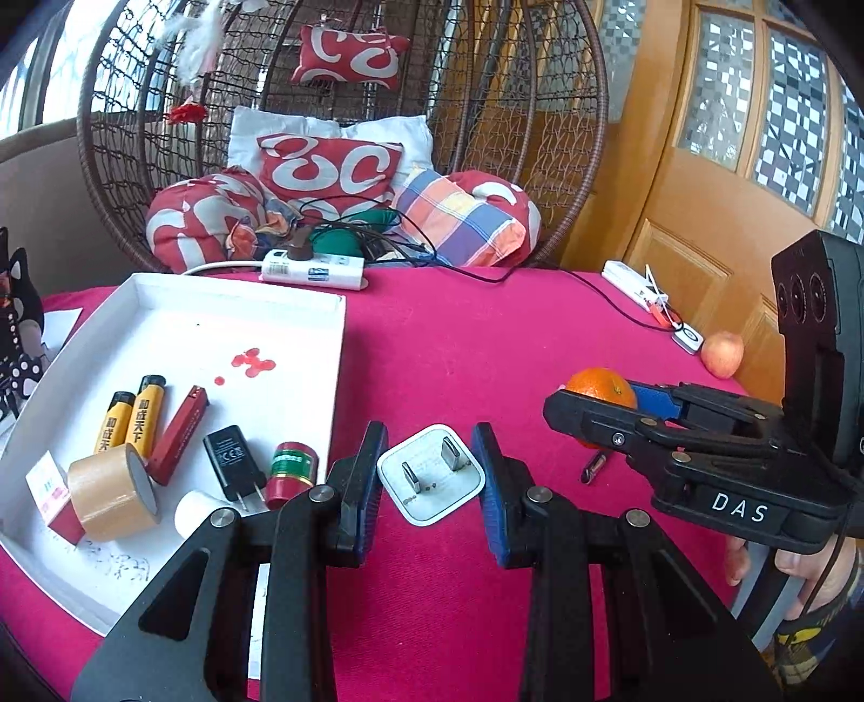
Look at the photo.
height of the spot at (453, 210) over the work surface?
5.7 cm
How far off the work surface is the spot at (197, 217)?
7.2 cm
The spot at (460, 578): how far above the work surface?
0.0 cm
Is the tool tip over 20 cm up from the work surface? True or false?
false
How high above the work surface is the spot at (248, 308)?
2.1 cm
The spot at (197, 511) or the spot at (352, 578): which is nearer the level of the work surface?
the spot at (352, 578)
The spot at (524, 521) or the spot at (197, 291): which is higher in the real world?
the spot at (524, 521)
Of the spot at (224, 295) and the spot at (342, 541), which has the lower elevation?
the spot at (224, 295)
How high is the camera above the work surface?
20.3 cm
